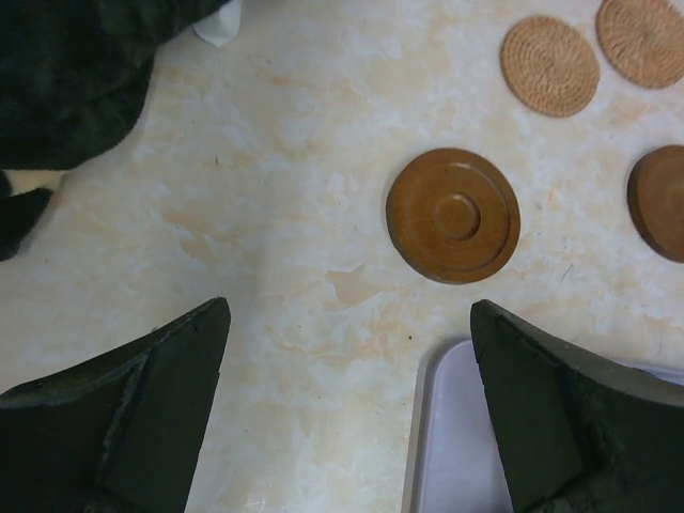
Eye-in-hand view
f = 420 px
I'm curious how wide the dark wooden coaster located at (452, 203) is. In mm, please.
107 mm

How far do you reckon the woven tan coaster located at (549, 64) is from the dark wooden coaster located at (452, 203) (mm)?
172 mm

